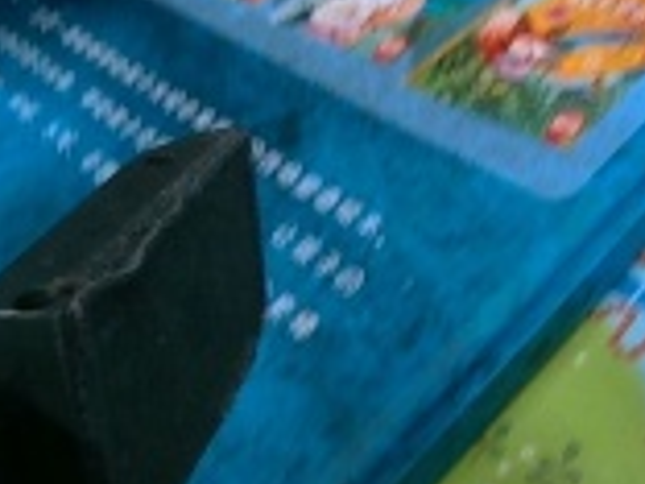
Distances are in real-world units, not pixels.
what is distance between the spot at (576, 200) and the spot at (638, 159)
~1.4 cm
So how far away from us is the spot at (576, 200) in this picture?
~14.3 cm
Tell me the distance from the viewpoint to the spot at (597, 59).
~16.4 cm
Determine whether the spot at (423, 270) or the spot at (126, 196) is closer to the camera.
The spot at (126, 196)
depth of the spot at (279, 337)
~14.5 cm
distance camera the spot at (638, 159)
~14.5 cm
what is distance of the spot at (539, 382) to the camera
~13.1 cm
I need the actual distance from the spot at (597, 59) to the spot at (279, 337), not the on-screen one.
~7.8 cm
